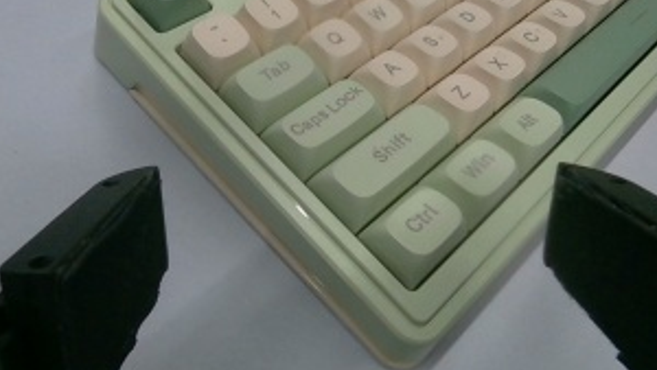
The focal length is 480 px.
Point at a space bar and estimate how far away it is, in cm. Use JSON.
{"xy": [585, 73], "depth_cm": 14.7}
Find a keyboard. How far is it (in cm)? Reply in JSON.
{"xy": [395, 51], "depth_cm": 14.3}
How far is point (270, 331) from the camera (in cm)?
12.4
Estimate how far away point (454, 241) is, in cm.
11.5
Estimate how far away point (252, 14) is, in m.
0.141
